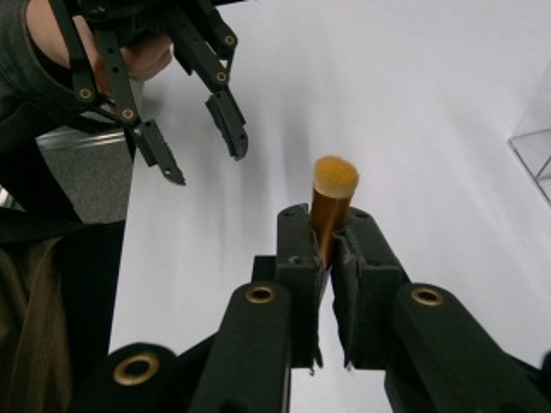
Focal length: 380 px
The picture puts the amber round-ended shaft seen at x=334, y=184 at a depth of 3.2 inches.
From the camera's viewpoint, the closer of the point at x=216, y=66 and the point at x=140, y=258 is the point at x=216, y=66.
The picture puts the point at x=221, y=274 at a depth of 10.8 inches.
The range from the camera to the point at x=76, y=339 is 14.3 inches.
